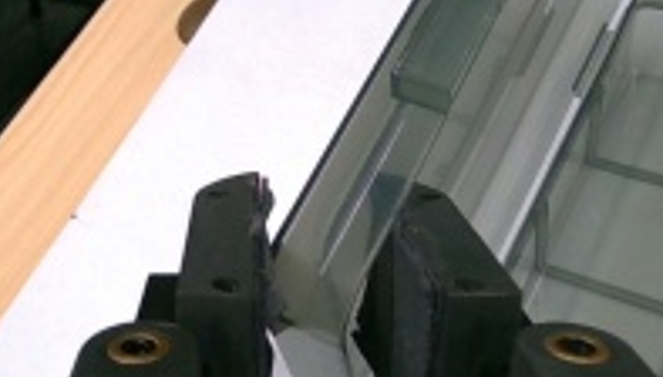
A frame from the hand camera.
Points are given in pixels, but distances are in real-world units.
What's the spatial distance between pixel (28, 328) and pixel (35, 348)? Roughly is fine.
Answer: 1 centimetre.
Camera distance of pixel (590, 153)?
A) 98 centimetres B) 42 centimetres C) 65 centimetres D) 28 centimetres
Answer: D)
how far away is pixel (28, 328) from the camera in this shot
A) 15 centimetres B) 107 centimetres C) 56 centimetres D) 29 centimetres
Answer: D)
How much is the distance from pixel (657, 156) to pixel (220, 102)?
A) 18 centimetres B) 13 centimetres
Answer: A)
